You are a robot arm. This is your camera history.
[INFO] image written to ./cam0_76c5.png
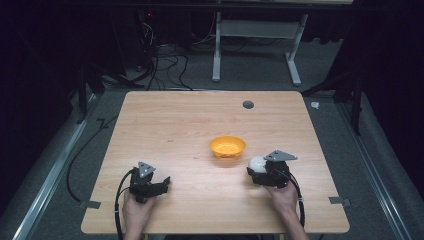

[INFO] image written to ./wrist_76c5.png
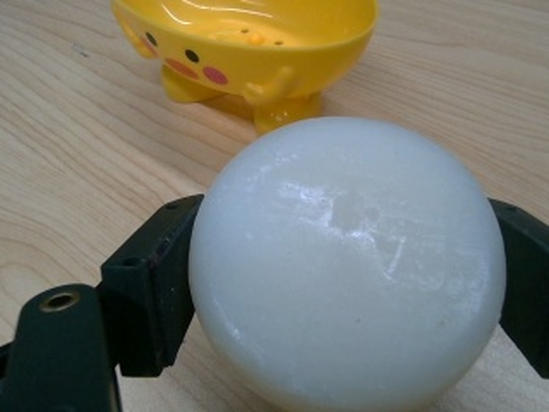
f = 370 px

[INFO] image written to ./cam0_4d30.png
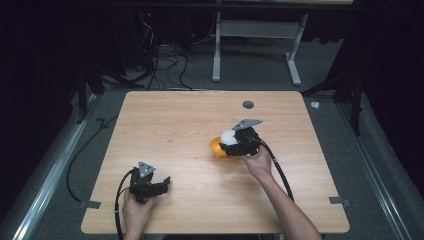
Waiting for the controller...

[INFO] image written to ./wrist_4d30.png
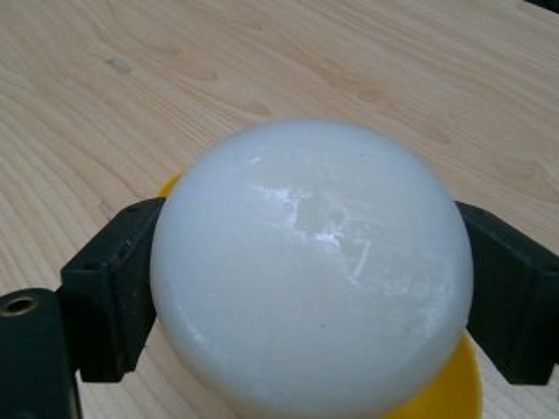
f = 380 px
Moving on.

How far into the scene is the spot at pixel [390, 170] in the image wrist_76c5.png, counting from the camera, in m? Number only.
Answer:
0.074
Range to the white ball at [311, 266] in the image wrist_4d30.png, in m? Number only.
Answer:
0.069
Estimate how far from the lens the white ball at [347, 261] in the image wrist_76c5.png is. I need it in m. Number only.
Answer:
0.067
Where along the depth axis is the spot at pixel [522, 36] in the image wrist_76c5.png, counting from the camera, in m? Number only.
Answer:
0.202
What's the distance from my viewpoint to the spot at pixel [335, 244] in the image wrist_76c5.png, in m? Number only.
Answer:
0.068
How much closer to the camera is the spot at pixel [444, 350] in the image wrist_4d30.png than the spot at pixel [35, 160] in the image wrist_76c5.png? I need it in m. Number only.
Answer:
0.118
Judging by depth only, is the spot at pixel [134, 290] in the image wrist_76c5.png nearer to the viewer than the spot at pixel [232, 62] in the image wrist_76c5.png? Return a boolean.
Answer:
True
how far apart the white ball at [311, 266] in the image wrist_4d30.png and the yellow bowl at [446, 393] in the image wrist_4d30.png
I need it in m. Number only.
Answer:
0.079
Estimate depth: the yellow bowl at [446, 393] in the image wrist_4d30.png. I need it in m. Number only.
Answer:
0.115
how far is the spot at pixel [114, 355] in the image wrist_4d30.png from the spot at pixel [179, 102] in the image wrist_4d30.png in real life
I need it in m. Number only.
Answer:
0.208
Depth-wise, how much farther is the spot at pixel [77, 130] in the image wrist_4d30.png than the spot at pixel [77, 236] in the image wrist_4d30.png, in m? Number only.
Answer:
0.039
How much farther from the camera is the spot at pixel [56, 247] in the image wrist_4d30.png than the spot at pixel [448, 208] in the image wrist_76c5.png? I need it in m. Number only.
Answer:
0.121
